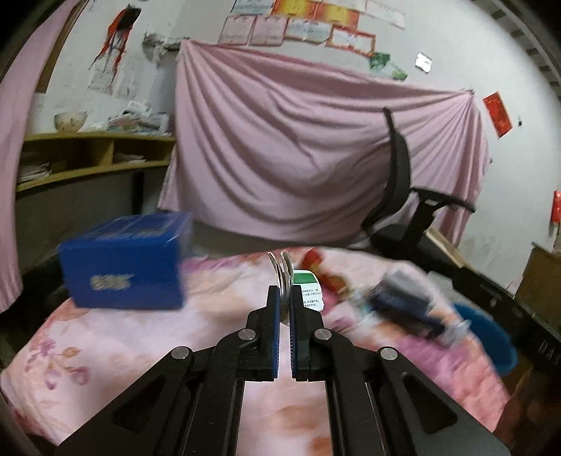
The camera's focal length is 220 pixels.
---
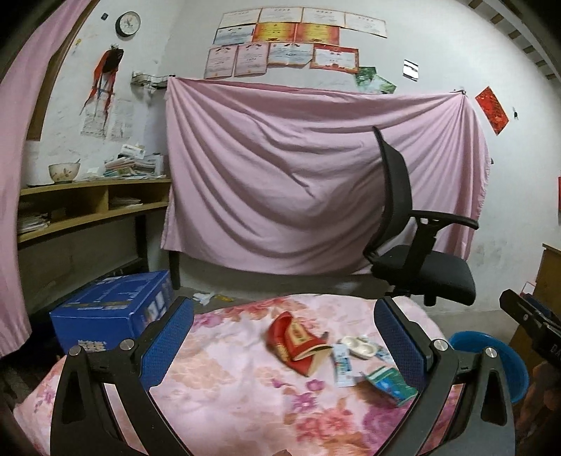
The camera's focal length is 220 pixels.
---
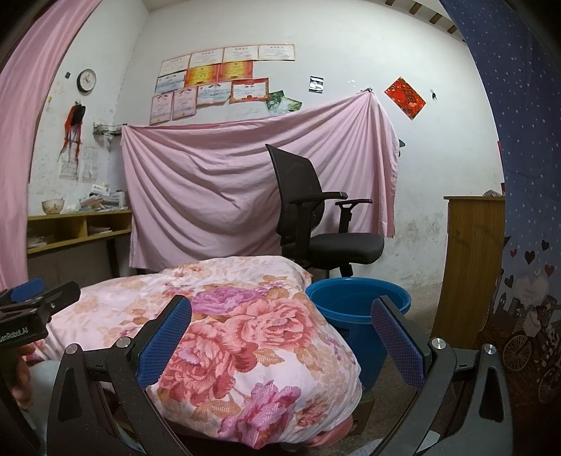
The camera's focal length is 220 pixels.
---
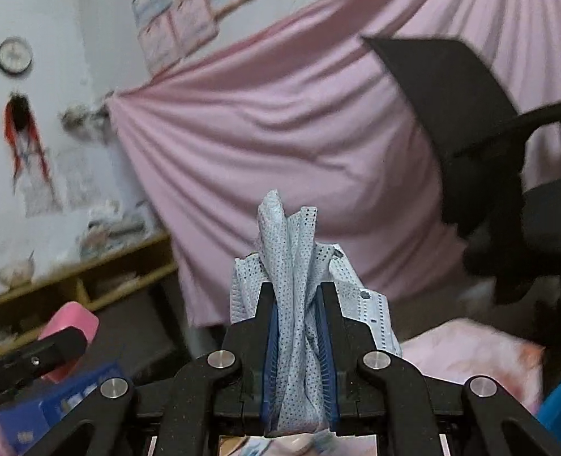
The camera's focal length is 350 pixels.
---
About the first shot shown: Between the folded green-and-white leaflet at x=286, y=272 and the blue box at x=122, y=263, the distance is 16 centimetres.
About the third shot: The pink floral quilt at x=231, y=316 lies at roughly 31 centimetres from the camera.
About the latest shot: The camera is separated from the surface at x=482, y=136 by 42 centimetres.
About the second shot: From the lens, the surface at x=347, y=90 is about 95 centimetres away.
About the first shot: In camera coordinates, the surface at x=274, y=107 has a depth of 95 centimetres.
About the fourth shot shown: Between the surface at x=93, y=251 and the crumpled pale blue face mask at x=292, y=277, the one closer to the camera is the crumpled pale blue face mask at x=292, y=277.
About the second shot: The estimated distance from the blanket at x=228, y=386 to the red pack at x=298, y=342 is 11 centimetres.
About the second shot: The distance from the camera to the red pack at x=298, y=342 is 26 centimetres.
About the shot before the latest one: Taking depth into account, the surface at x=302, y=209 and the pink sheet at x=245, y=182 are 61 centimetres apart.
